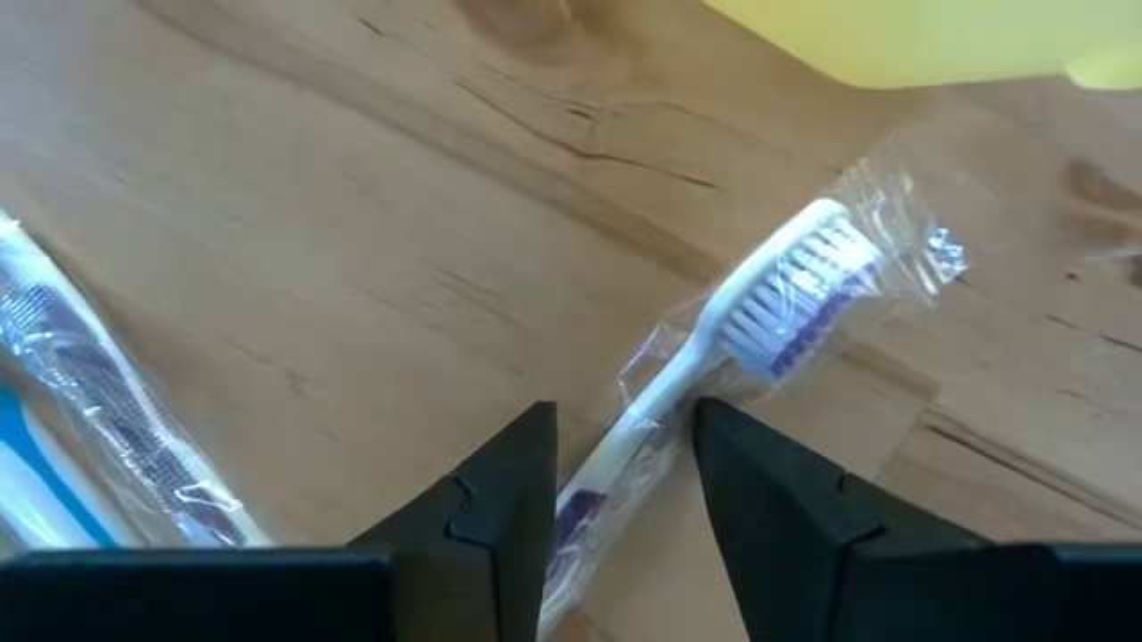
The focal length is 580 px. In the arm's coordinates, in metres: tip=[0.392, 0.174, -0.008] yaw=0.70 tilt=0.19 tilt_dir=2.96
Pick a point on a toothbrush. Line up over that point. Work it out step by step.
Toothbrush: at (57, 516)
Going straight down, the gripper lands at: (638, 417)
Error right in the image ≈ -0.114 m
Error up in the image ≈ -0.022 m
Image right, in the arm's axes = (cos(yaw), sin(yaw)) = (cos(0.70), sin(0.70)) = (0.765, 0.644)
Image up, in the arm's axes = (-sin(yaw), cos(yaw)) = (-0.644, 0.765)
Move = error right × image right + error up × image up = -0.114 × (0.765, 0.644) + (-0.022) × (-0.644, 0.765) = (-0.073, -0.090) m
Goal = tip + move = (0.392, 0.174) + (-0.073, -0.090) = (0.319, 0.084) m
Length of the move = √((-0.073)² + (-0.090)²) = 0.116 m
Already lined up (within 0.02 m)? 0.116 ≥ 0.02, so no
